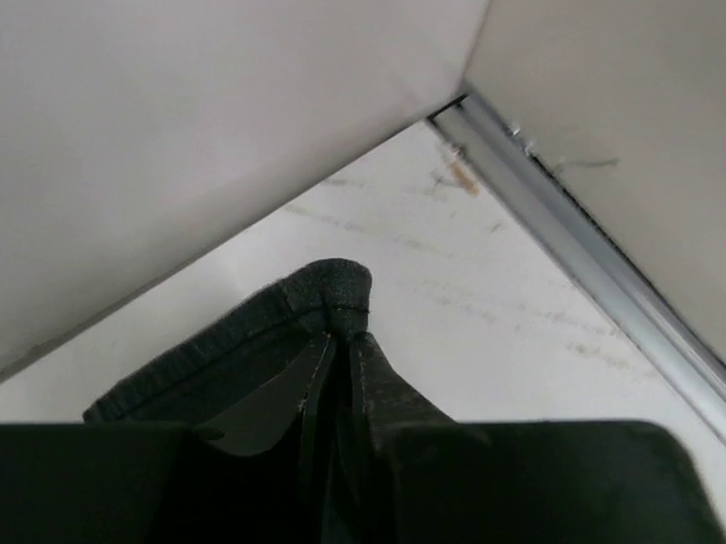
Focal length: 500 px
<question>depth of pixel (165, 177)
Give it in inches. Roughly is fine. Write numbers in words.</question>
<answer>Ten inches.</answer>
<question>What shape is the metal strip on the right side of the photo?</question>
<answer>Long, straight and narrow</answer>
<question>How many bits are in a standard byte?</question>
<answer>Eight bits</answer>
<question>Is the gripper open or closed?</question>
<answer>The gripper is closed, with its finger tips together.</answer>
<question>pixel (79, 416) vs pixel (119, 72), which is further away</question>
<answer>Pixel (79, 416).</answer>
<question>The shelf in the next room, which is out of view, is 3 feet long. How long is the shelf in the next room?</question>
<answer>3 feet</answer>
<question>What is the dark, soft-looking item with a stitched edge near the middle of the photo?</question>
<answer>It is a piece of dark fabric with a hem.</answer>
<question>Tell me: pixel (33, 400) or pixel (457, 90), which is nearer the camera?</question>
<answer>Pixel (33, 400).</answer>
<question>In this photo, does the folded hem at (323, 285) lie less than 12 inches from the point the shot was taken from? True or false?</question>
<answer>True.</answer>
